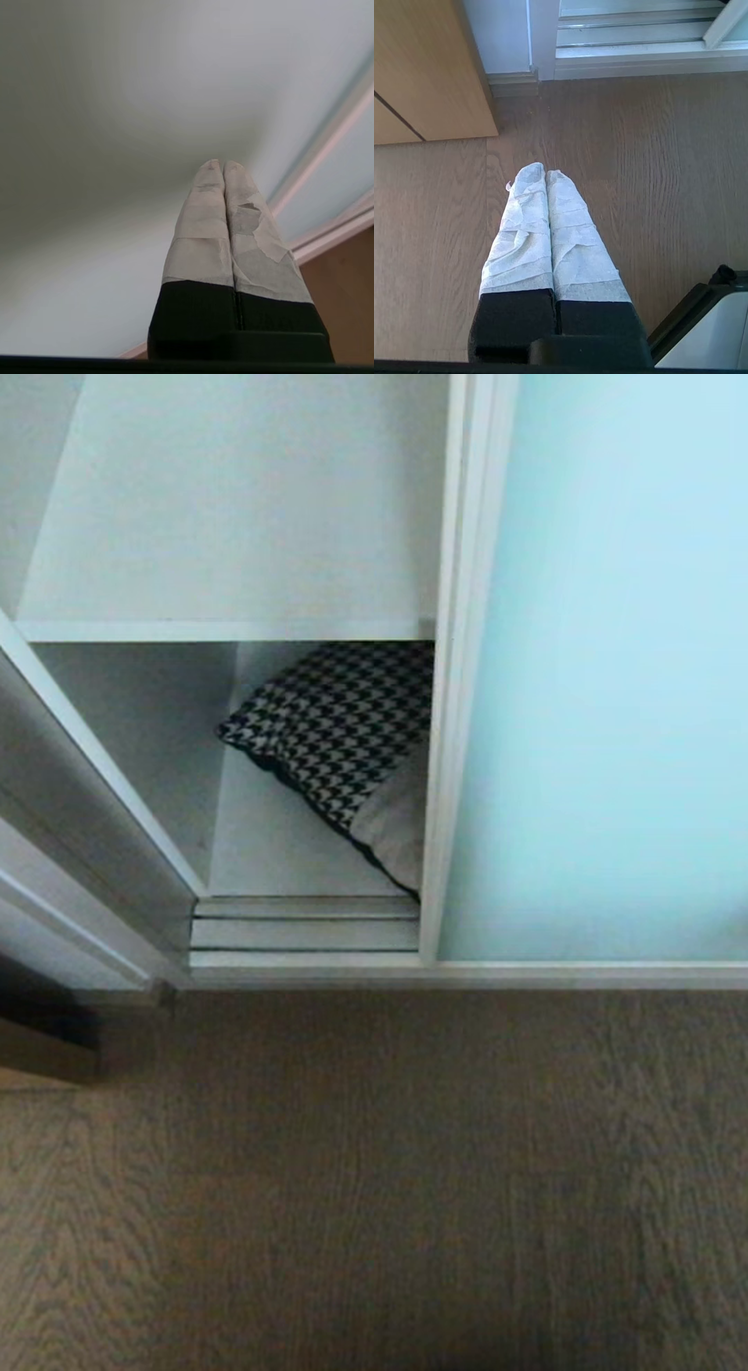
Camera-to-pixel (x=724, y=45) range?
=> Pixel (x=724, y=45) sits about 712 mm away.
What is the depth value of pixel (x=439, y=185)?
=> Maybe 685 mm.
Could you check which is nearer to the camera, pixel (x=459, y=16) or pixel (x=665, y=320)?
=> Pixel (x=459, y=16) is the nearer one.
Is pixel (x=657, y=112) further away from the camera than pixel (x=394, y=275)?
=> yes
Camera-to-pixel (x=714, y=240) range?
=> That's 716 mm.
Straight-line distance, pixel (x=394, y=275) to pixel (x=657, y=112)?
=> They're about 640 mm apart.
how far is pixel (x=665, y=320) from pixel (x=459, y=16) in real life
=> roughly 471 mm
